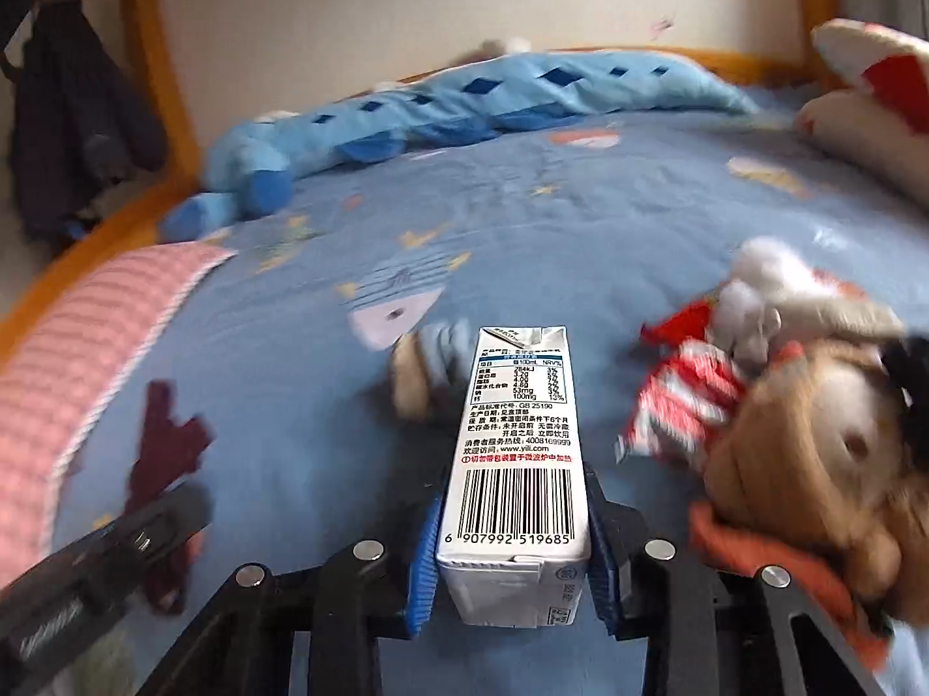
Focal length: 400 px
narrower than 1 inch, the white milk carton near x=512, y=539? (Y/N)
N
